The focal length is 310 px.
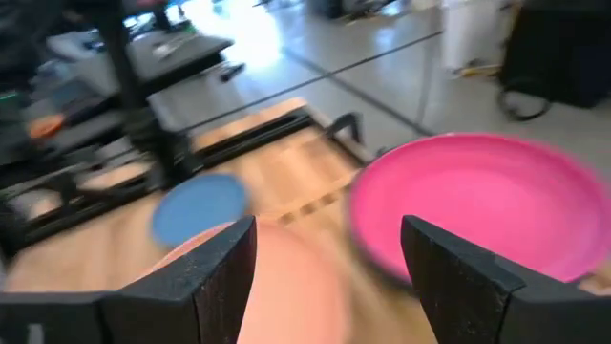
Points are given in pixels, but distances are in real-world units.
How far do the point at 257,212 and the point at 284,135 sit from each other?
0.856ft

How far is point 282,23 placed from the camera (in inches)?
180.58

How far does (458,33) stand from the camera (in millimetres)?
2466

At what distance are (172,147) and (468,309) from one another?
72.4 centimetres

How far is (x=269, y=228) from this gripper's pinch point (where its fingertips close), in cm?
24.0

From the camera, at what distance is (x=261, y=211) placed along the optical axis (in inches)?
24.32

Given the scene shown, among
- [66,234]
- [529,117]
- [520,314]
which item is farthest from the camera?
[529,117]

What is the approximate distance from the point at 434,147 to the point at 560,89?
83.78 inches

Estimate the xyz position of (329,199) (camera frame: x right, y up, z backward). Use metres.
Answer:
(0.055, -0.049, -0.613)

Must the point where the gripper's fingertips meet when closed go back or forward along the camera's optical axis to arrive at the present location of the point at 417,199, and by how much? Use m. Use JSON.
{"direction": "forward", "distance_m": 0.211}

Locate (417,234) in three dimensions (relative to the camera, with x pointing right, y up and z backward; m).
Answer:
(0.035, -0.018, -0.094)

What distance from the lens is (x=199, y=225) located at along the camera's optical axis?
1.993 feet

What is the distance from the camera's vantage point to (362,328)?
42.4cm

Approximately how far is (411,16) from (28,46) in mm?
4256

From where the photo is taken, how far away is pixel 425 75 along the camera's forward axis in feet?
8.638

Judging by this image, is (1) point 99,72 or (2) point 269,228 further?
(1) point 99,72

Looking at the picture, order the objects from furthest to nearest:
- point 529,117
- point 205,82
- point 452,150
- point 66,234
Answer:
point 205,82 → point 529,117 → point 66,234 → point 452,150

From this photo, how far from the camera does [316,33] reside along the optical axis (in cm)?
404.6

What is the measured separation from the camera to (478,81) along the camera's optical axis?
2.387 metres

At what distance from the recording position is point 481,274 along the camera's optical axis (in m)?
0.066

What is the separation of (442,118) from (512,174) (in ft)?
6.616

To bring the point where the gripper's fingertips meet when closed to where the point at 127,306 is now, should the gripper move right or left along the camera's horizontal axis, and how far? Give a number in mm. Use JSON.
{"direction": "left", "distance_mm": 33}

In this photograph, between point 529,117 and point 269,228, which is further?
point 529,117

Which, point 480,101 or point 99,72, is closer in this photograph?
point 99,72

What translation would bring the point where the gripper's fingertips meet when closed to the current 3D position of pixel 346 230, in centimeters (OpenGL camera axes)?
(6.8, -8.1, -44.1)

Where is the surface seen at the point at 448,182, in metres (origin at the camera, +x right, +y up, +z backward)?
(0.152, -0.009, -0.322)

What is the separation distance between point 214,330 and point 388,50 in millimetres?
3527
